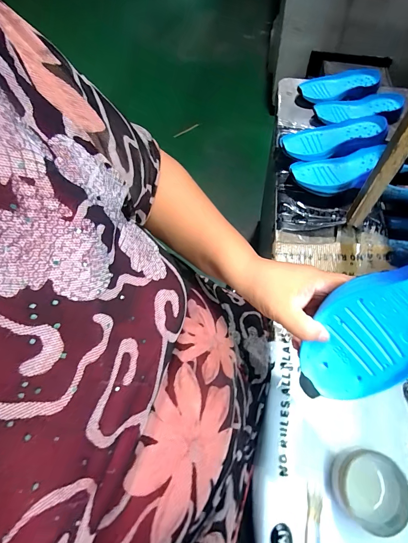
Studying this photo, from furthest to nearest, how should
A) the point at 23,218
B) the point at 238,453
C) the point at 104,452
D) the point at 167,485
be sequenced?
the point at 238,453, the point at 167,485, the point at 104,452, the point at 23,218

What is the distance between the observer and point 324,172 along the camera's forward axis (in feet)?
1.976

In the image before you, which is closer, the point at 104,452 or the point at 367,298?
the point at 104,452

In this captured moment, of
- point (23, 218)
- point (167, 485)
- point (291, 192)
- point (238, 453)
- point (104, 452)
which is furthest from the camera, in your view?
point (291, 192)

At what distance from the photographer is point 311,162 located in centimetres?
60.8

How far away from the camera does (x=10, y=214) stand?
17.0 centimetres

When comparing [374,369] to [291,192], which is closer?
[374,369]

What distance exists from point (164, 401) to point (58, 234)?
0.182 meters

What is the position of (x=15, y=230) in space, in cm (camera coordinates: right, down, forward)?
(-9.5, -2.3, 17.2)

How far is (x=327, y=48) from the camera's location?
1375mm

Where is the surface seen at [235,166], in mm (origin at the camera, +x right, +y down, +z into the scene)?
(259, -802, 2160)

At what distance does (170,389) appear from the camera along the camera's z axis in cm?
29.3

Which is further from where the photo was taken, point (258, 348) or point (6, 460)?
point (258, 348)

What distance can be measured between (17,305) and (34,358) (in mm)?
31

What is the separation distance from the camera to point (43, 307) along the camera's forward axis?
18.4 cm

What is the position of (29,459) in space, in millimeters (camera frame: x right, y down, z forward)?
(-89, 99, 186)

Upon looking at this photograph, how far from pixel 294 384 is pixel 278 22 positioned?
2.369m

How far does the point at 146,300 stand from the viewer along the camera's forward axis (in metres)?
0.232

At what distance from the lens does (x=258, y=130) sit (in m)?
1.802

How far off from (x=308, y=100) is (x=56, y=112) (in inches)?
30.25

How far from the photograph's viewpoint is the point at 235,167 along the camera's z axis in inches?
85.33

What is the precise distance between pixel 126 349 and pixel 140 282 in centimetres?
4.7

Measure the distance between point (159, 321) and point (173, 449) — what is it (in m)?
0.126
